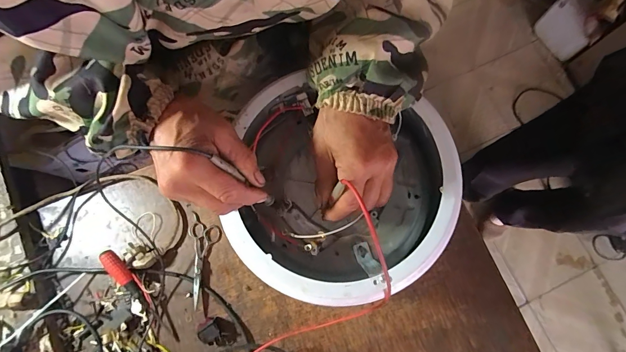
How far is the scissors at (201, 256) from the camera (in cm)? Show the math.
Opposite edges: (194, 211), (194, 311)
Actual size parallel to the image plane ≈ 15.2 cm
Size in the image = 311 - 211 = 100 px
Focal length ≈ 350 px
Depth = focal length × actual size / size in the image = 350 × 15.2 / 100 = 53.2 cm
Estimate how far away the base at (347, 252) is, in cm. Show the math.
Opposite edges: (219, 217), (458, 217)
Actual size parallel to the image plane ≈ 26.5 cm
Size in the image = 458 - 219 = 239 px
Depth = focal length × actual size / size in the image = 350 × 26.5 / 239 = 38.8 cm
